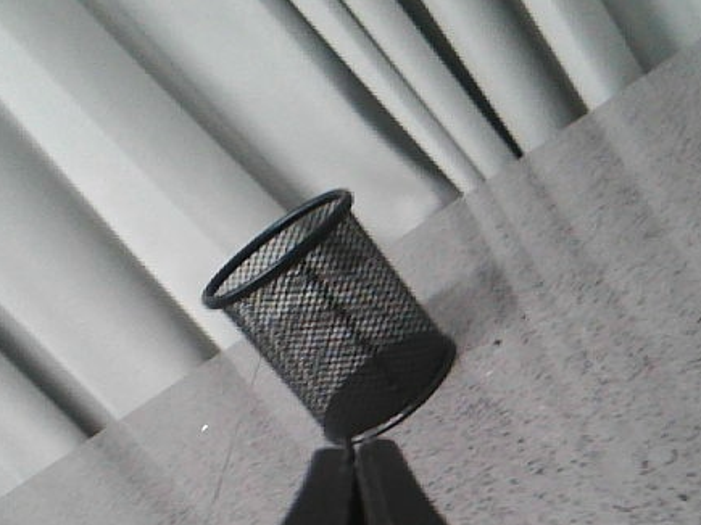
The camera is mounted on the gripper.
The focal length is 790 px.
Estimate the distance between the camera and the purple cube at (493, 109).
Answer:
can't see any purple cube
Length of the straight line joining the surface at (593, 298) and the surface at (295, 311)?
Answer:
13.2 centimetres
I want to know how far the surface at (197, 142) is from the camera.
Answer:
62.6 centimetres
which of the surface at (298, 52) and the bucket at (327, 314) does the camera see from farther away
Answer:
the surface at (298, 52)
